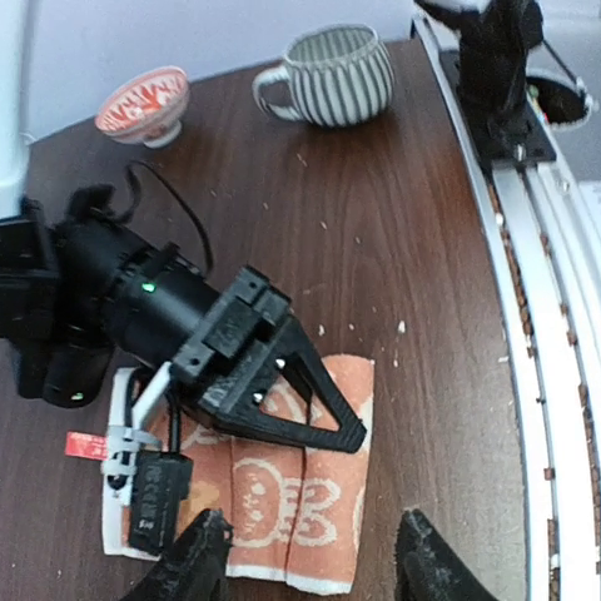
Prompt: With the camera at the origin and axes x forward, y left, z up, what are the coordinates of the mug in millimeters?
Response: (313, -27, 202)

